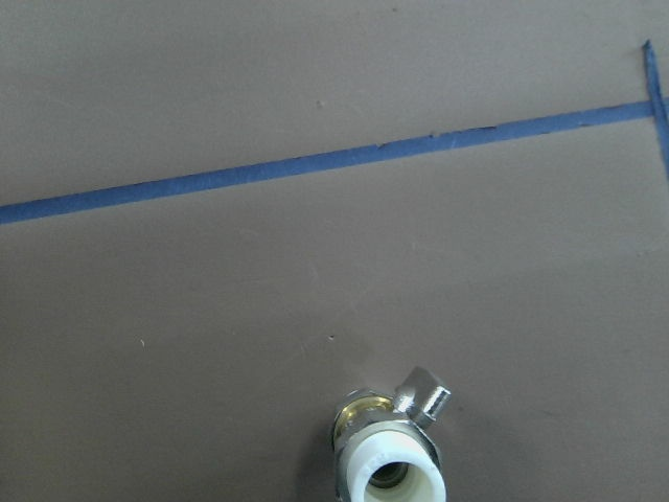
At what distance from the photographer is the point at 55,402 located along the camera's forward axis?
10.18 inches

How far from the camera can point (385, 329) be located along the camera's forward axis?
0.267 metres

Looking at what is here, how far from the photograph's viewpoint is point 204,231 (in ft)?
0.880

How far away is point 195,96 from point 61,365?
16.4 cm

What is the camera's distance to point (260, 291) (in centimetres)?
26.7

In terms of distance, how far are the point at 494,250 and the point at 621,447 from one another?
128 mm

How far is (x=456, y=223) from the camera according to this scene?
273 millimetres

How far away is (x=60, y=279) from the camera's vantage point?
0.263 metres

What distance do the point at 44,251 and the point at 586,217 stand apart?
0.302 meters

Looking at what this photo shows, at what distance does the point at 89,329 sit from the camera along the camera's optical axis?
0.262 meters

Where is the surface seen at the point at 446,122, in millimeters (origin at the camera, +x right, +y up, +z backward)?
(64, 74, -277)

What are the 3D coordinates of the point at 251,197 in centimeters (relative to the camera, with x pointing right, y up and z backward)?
(-4.6, 3.2, -27.1)

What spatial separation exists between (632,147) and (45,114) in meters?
0.333

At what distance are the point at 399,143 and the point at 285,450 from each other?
0.179 meters

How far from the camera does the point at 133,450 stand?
0.258 m

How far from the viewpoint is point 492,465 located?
0.864 ft

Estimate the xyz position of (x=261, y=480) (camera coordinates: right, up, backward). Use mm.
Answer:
(-39, -121, -259)

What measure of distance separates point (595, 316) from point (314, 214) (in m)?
0.167
